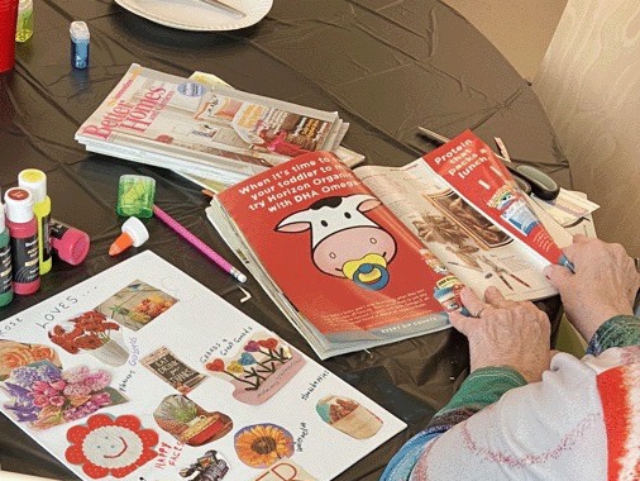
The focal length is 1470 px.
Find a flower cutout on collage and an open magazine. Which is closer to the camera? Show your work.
Flower cutout on collage: at (57, 394), depth: about 127.6 cm
Open magazine: at (385, 242), depth: about 145.6 cm
Comparison: 127.6 < 145.6
Closer: flower cutout on collage
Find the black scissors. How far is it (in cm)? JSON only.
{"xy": [520, 171], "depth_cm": 157.9}
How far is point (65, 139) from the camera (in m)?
1.539
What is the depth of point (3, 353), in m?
1.303
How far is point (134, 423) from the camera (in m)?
1.264
